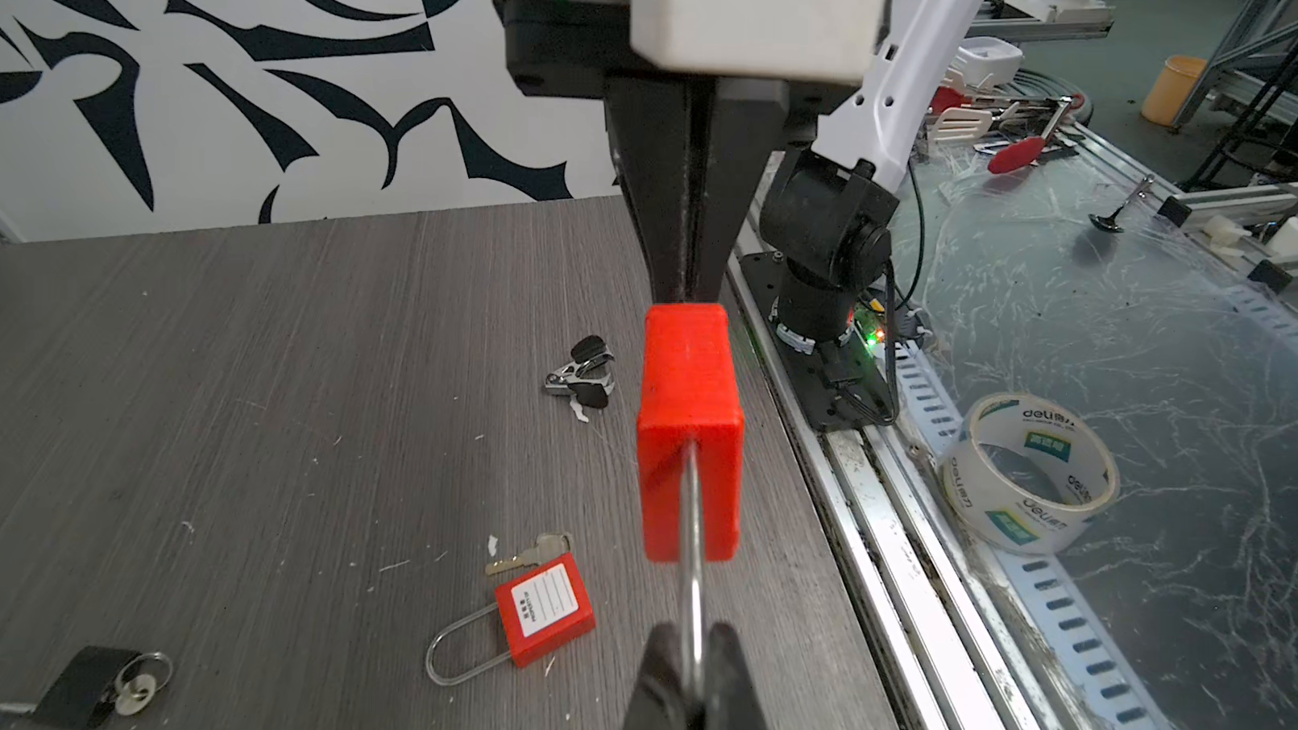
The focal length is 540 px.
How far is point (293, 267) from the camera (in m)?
0.51
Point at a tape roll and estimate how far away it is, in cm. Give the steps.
Location: (1021, 521)
Endpoints: (977, 534), (1073, 415)
Apparent size = sqrt((1073 - 977)**2 + (534 - 415)**2) = 153 px
Actual size ~ 9.9 cm
Depth = focal length * actual size / apparent size = 540 * 9.9 / 153 = 34.9 cm
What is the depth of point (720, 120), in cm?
13.5
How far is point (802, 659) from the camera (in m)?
0.30
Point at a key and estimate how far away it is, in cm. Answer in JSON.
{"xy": [553, 545], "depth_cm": 33.6}
